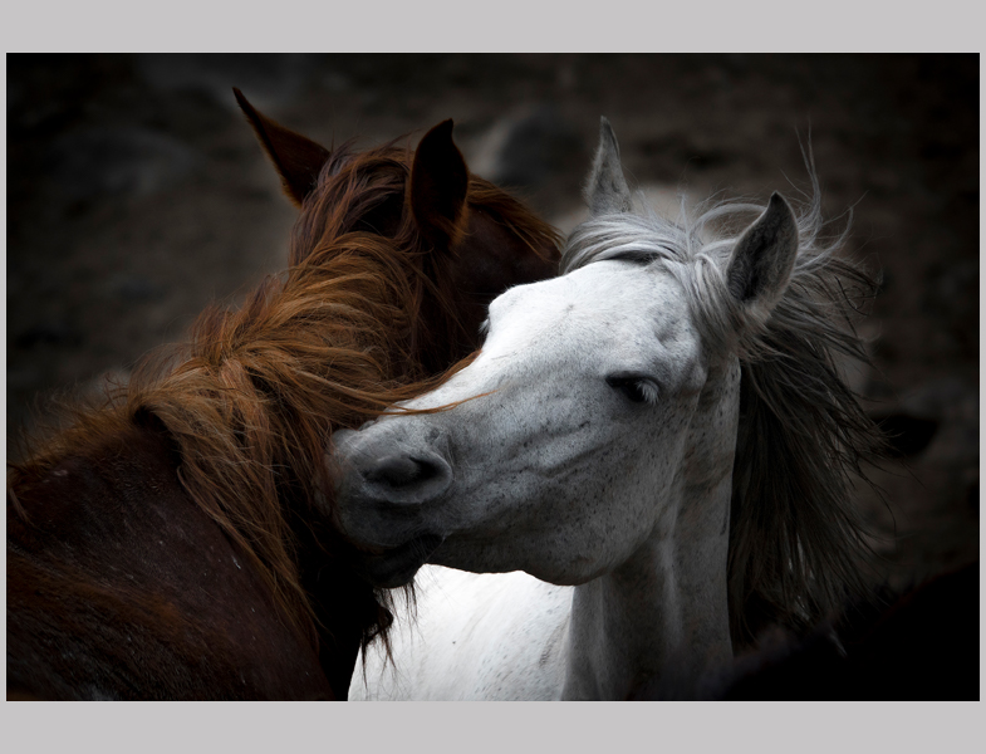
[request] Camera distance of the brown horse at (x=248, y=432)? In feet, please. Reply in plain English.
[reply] Estimated at 4.4ft.
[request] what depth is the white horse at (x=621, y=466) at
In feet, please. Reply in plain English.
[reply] Roughly 4.5ft from the viewpoint.
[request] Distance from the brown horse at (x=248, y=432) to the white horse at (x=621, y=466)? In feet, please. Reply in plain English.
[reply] About 1.5ft.
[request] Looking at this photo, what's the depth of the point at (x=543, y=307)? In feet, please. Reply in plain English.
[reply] The camera is 4.5ft from the point at (x=543, y=307).
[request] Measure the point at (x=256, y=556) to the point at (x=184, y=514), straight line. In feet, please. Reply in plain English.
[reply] The distance is about 0.3ft.
